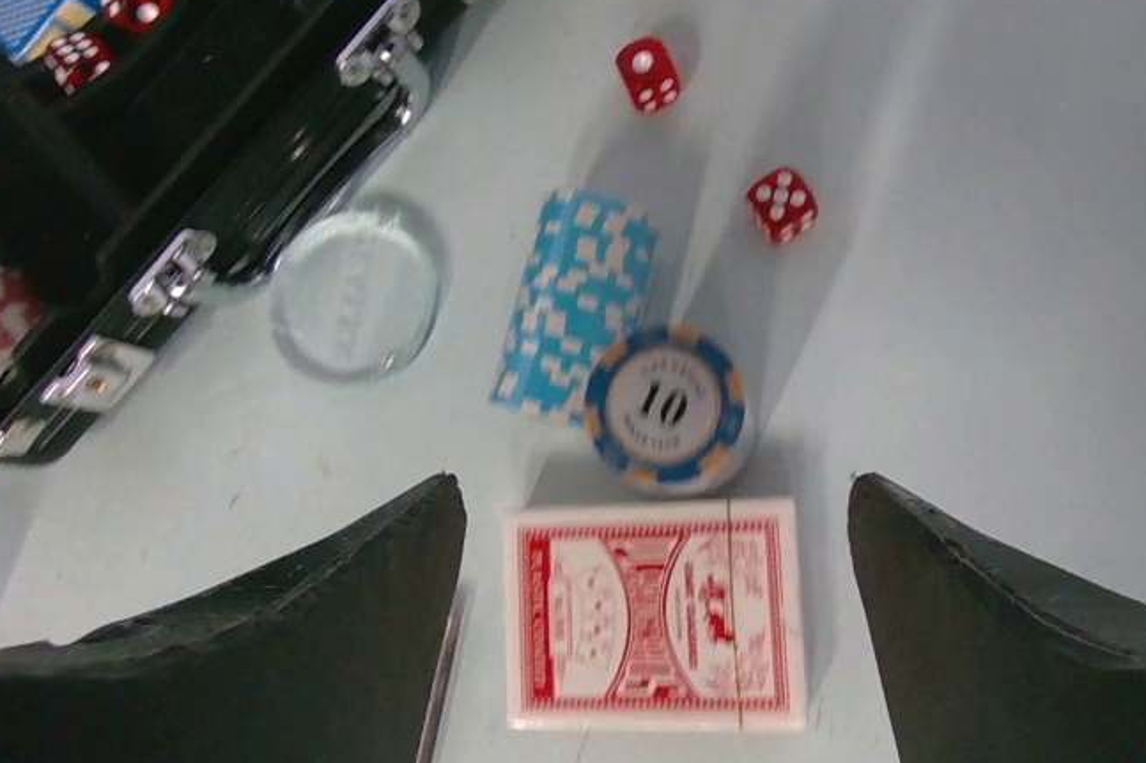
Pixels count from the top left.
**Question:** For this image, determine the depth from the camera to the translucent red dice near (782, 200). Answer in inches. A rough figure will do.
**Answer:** 9 in

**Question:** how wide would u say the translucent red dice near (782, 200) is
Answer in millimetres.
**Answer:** 19 mm

